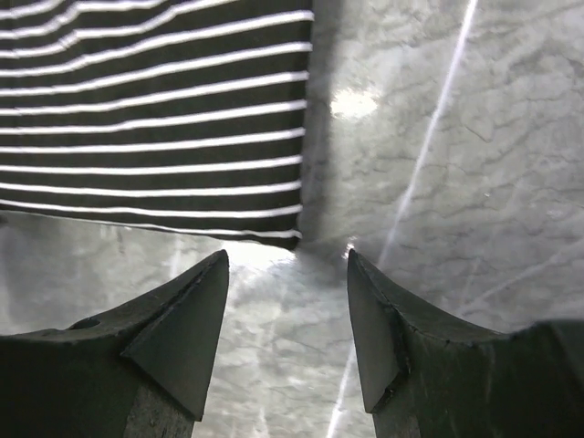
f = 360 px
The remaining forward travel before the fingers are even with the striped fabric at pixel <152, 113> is 0.049 m.
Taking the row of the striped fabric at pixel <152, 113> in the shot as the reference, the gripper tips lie below it.
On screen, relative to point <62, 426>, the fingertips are higher.
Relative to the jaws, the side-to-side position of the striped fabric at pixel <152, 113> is 0.057 m to the left.
